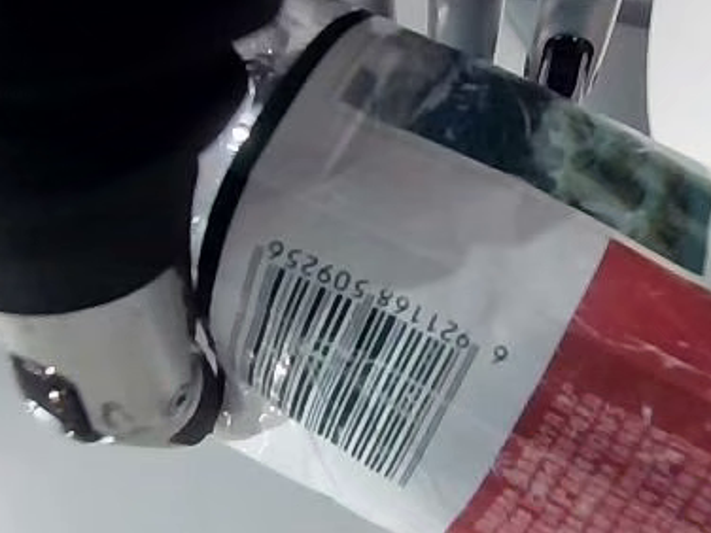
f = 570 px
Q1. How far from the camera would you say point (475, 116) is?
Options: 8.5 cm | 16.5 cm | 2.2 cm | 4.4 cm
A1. 8.5 cm

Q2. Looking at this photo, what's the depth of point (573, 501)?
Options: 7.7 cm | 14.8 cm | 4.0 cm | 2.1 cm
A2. 7.7 cm

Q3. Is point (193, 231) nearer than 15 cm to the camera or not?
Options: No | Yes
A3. Yes

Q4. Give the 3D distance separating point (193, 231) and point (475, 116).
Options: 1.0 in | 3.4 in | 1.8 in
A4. 1.8 in

